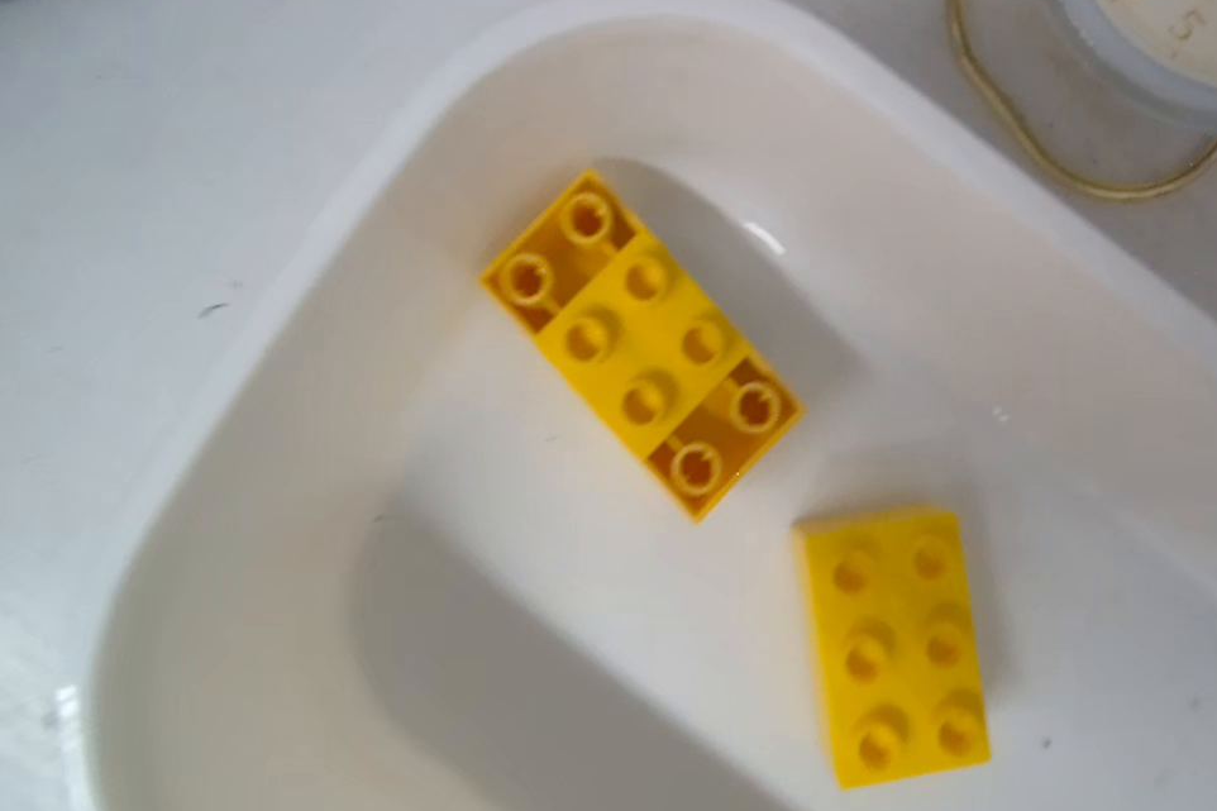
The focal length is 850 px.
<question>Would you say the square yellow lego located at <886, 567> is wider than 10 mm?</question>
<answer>Yes.</answer>
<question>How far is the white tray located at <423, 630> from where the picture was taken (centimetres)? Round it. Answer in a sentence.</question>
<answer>In camera coordinates, the white tray located at <423, 630> has a depth of 18 cm.</answer>
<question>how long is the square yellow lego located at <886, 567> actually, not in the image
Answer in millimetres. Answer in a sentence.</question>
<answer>Tip to tip, the square yellow lego located at <886, 567> measures about 49 mm.</answer>
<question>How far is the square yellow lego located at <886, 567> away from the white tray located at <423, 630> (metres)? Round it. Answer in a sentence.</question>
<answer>The white tray located at <423, 630> lies at a distance from the square yellow lego located at <886, 567> of about 0.10 m.</answer>
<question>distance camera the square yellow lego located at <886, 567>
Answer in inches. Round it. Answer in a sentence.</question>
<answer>In this image, the depth of the square yellow lego located at <886, 567> is roughly 7 in.</answer>
